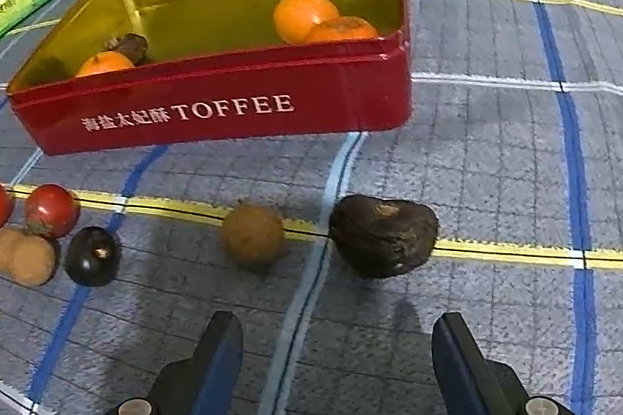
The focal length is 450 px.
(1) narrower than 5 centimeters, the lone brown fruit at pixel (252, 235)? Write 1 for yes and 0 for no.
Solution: 1
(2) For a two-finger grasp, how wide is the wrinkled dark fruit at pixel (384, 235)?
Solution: about 3.8 centimeters
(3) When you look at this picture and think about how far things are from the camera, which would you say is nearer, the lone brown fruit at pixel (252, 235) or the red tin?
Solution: the lone brown fruit
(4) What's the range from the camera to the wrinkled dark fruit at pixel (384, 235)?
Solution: about 14.8 centimeters
